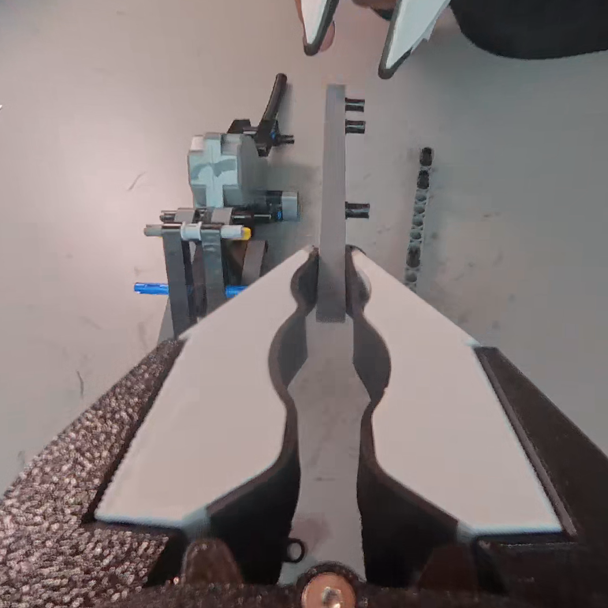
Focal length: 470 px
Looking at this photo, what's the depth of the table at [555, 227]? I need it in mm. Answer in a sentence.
The depth is 217 millimeters.
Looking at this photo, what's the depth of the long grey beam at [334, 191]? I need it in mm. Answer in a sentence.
The depth is 151 millimeters.
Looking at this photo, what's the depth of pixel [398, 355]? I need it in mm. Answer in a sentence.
The depth is 92 millimeters.
